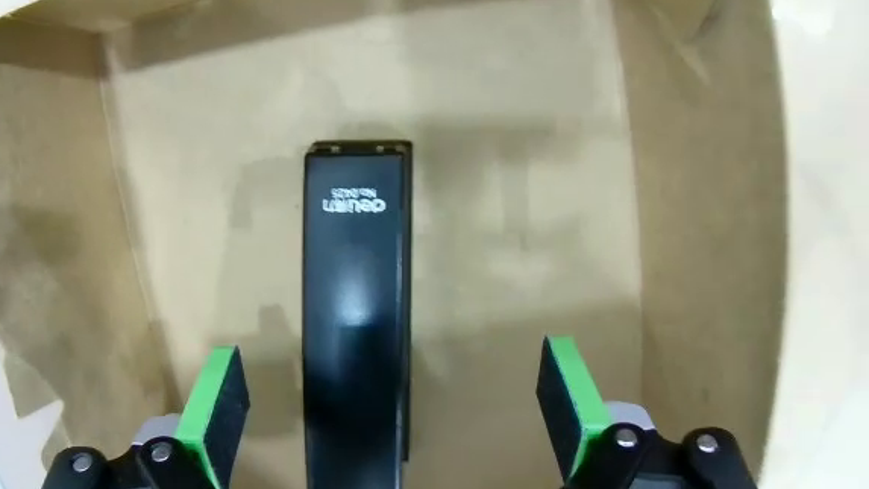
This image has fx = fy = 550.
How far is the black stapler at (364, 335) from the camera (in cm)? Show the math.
Actual span: about 2.7 cm
Opposite edges: (303, 335), (410, 336)
Apparent span = sqrt((410 - 303)^2 + (336 - 335)^2) = 107 px
Depth = focal length * actual span / apparent span = 550 * 2.7 / 107 = 13.9 cm
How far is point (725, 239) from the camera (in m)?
0.13
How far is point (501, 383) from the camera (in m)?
0.19
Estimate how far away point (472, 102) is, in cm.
17.7
